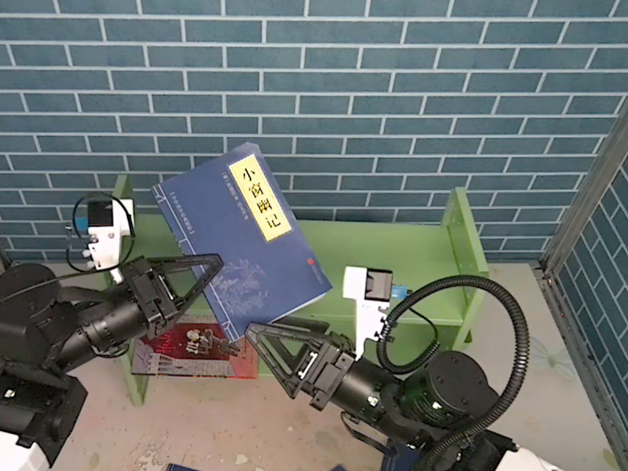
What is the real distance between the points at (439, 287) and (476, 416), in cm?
12.0
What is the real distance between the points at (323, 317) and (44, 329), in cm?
29.5
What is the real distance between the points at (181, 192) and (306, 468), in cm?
52.9
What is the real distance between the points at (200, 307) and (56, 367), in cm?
16.4
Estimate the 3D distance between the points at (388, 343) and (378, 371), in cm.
3.1
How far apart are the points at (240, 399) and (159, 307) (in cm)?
48.5
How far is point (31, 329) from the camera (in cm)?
48.1
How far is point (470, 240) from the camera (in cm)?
77.6
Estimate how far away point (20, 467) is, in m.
0.484
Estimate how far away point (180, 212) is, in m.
0.619
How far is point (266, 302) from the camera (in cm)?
61.9
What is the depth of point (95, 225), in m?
0.590
